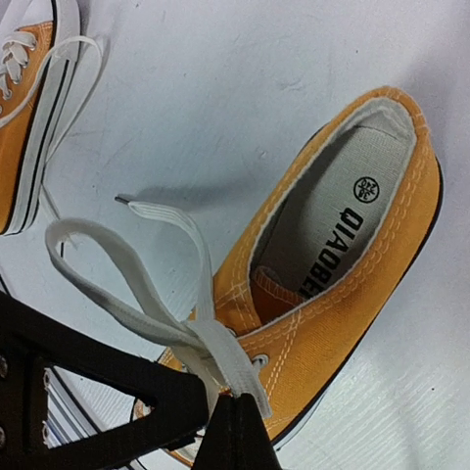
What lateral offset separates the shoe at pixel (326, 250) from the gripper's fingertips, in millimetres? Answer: right: 38 millimetres
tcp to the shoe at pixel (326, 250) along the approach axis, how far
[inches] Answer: 2.7 inches
